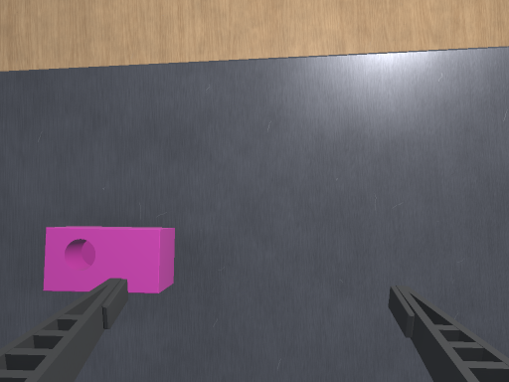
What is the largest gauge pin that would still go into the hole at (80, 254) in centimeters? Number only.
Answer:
2.3
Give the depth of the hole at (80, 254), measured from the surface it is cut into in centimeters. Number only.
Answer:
2.9
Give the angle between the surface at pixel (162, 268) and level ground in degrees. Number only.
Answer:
88
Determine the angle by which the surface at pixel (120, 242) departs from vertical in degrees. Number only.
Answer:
90
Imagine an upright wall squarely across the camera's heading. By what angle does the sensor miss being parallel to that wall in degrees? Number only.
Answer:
86
